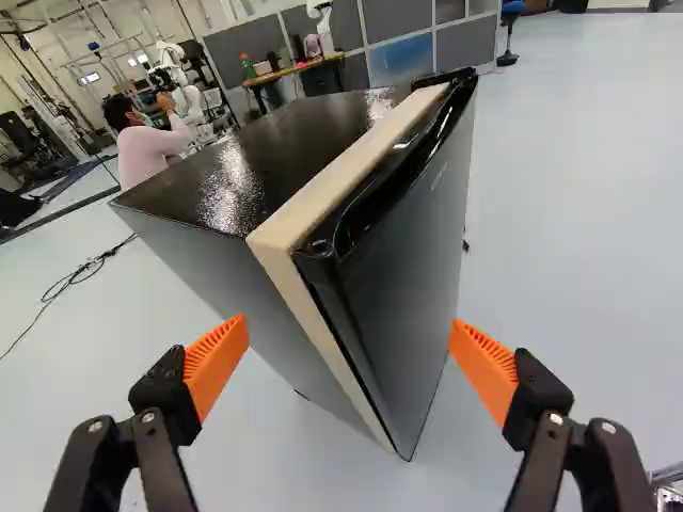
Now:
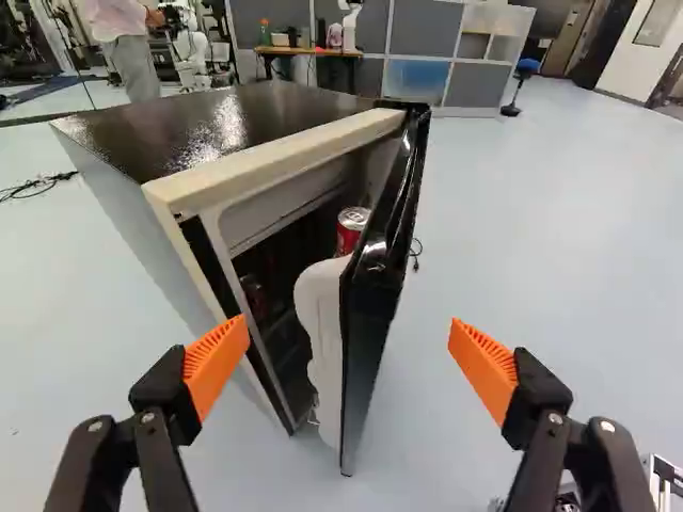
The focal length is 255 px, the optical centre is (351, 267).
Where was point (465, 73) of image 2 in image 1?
[450, 37]
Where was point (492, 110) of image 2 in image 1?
[487, 65]
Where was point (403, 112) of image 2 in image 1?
[448, 84]
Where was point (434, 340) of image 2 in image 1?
[515, 319]
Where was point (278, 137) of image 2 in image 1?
[343, 148]
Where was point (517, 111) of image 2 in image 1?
[514, 58]
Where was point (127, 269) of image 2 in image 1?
[191, 322]
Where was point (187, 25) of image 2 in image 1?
[178, 82]
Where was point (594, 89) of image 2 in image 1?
[586, 10]
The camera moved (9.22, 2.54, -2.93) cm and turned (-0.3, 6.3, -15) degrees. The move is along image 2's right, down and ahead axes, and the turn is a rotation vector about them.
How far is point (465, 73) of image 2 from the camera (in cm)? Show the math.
Same point in image 1: (450, 37)
Lens distortion: small
With the camera's turn undone = (450, 37) rotated by (0.3, -6.3, 15) degrees = (473, 74)
Disparity in x = 473 - 465 = 8 px, too small to triangulate
Estimated depth: about 320.2 cm
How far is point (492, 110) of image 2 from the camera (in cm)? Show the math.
Same point in image 1: (487, 65)
Lens distortion: small
With the camera's turn undone = (487, 65) rotated by (0.3, -6.3, 15) degrees = (498, 111)
Disparity in x = 498 - 492 = 6 px, too small to triangulate
Estimated depth: about 357.9 cm
